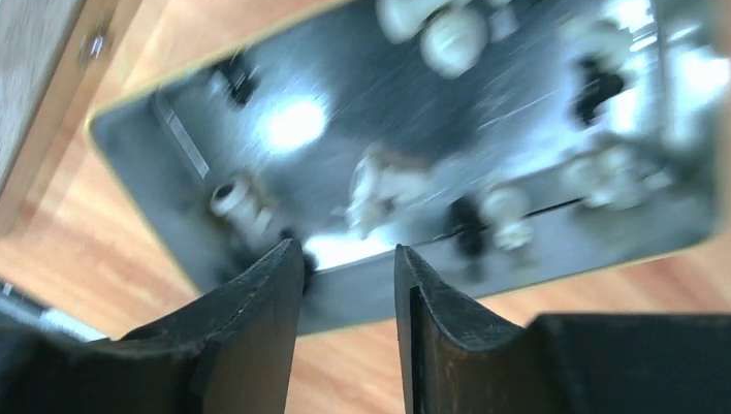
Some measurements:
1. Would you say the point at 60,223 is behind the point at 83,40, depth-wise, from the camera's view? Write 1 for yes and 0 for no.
1
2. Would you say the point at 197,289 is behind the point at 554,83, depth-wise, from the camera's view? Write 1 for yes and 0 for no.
1
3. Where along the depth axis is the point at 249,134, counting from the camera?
0.196 m.
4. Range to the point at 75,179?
0.219 m.
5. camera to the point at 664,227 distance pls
0.196 m.
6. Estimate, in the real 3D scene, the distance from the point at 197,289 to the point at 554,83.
0.207 m.
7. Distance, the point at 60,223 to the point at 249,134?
0.125 m.
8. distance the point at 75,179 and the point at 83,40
0.080 m.
